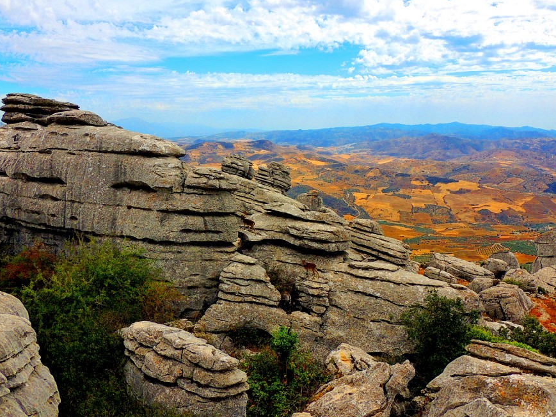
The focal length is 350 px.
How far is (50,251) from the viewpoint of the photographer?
90.0 ft

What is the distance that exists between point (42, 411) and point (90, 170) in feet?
53.3

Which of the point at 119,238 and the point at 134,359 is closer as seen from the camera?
the point at 134,359

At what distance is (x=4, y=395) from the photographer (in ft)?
41.4

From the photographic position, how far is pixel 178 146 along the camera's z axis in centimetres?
2597

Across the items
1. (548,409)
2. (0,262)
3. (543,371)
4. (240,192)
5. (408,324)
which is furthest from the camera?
(240,192)

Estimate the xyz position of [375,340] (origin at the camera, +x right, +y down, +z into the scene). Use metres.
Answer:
(6.18, 8.36, 22.70)

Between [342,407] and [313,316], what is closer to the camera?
[342,407]

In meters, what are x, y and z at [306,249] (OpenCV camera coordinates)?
(2.17, 3.09, 27.21)

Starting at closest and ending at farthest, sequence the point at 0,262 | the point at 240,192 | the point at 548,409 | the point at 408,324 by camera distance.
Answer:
the point at 548,409 → the point at 408,324 → the point at 0,262 → the point at 240,192

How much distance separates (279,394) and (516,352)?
35.7 feet

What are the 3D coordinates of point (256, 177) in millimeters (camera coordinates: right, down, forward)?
(-2826, -4089, 46493)

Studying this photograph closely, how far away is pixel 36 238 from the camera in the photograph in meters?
28.0

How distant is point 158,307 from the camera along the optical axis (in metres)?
22.1

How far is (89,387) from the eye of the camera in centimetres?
1658

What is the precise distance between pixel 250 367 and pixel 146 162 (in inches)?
588

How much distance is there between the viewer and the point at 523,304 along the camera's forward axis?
3240 centimetres

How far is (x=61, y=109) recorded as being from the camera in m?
33.5

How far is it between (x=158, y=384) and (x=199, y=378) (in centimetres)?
206

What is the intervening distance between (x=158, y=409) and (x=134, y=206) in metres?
13.8

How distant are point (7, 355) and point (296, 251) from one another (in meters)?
18.2

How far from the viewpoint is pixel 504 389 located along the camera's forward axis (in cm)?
1166

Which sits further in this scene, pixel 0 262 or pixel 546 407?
pixel 0 262
